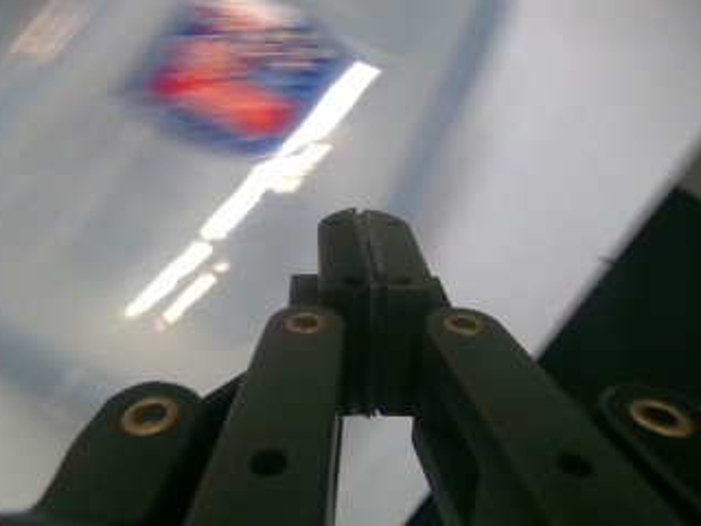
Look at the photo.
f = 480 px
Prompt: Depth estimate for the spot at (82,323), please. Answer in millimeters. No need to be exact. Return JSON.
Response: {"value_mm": 171}

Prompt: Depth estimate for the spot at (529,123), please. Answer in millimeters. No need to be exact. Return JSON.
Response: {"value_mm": 231}

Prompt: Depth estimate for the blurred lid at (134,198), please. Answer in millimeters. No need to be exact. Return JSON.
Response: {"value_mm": 190}

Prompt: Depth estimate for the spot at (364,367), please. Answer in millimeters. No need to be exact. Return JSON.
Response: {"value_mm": 90}

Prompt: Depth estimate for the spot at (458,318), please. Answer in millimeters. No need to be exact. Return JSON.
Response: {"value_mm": 81}

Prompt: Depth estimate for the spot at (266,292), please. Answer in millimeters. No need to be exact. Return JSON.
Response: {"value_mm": 185}

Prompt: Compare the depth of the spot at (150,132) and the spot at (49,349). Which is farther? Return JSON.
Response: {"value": "spot at (150,132)"}

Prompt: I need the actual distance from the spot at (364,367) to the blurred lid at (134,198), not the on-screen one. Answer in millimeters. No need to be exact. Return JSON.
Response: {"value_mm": 143}

